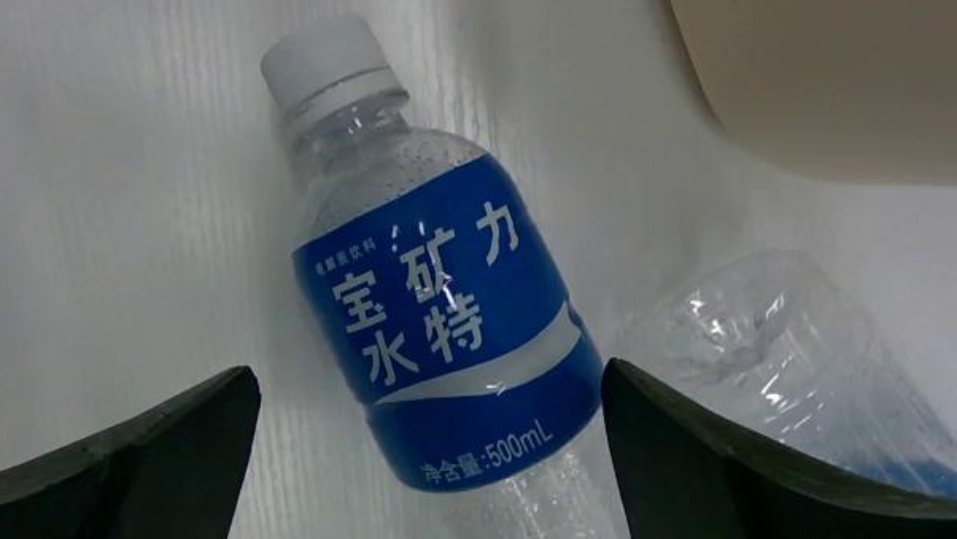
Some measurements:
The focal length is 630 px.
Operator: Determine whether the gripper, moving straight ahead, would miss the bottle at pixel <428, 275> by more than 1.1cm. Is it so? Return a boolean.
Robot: True
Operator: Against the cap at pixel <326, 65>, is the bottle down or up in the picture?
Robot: Down.
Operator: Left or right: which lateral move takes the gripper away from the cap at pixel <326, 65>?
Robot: Right.
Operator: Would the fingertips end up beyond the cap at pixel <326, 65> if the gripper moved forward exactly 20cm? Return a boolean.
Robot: True
